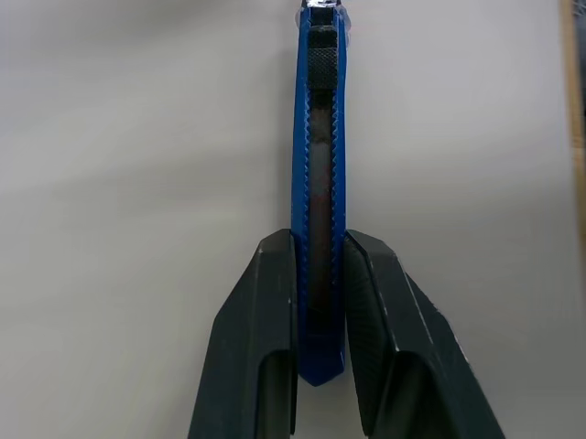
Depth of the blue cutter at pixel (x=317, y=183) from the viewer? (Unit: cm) 9.3 centimetres
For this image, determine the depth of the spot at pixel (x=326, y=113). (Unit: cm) 9.7 centimetres
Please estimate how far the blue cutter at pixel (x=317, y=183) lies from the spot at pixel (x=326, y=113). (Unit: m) 0.020 metres
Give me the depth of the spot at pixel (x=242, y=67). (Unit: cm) 11.6 centimetres
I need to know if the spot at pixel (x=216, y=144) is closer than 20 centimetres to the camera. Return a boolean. true
